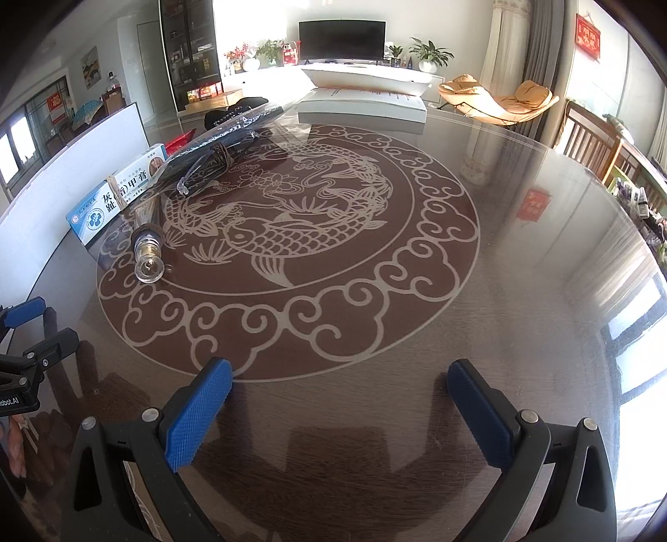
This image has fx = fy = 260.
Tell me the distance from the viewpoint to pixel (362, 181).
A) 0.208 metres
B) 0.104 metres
A)

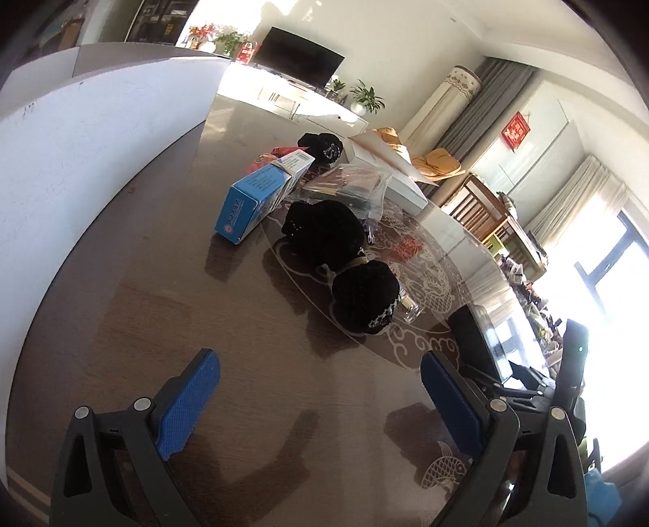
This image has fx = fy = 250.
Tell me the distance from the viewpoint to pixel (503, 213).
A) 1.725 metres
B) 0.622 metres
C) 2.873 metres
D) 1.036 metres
A)

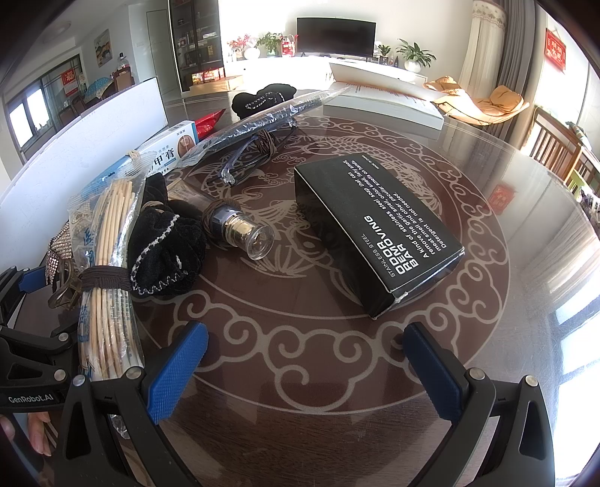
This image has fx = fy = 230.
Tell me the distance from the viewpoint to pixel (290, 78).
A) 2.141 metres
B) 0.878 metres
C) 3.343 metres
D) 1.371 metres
A)

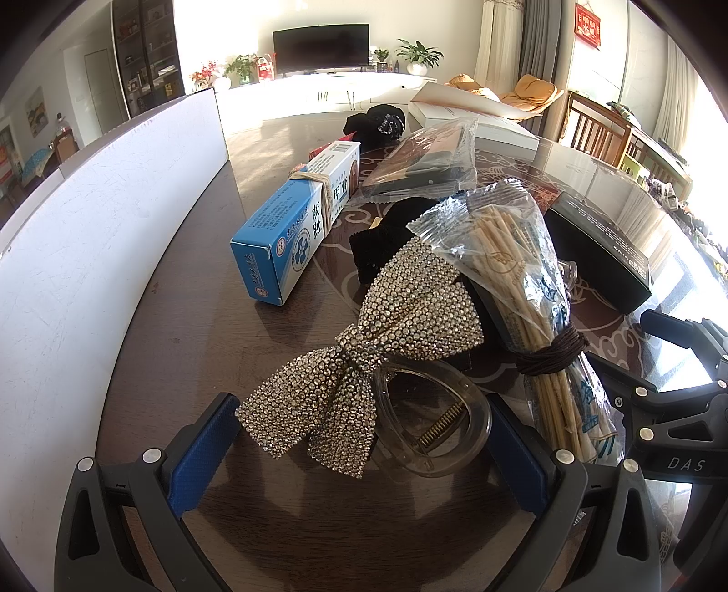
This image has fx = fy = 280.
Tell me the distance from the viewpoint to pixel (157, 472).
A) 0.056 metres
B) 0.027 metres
A)

